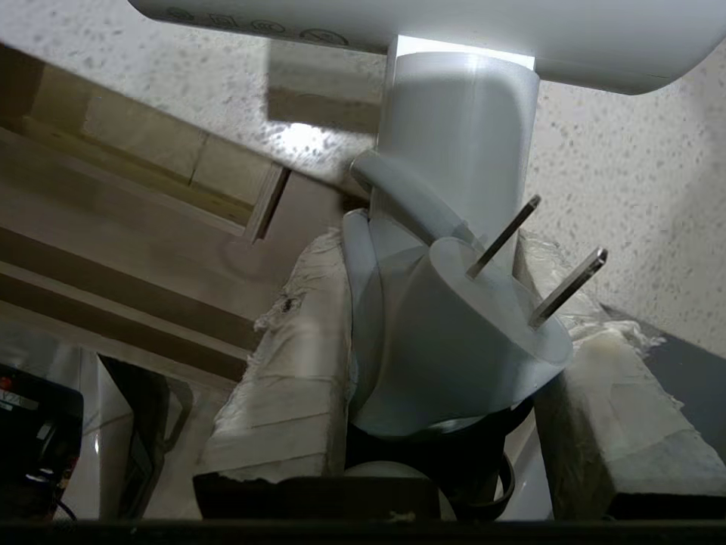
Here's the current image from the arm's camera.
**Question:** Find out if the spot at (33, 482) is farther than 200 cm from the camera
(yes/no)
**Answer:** no

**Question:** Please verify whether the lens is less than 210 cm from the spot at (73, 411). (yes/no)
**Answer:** yes

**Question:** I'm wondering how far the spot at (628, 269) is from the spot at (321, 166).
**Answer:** The distance from the spot at (321, 166) to the spot at (628, 269) is 20.0 cm.

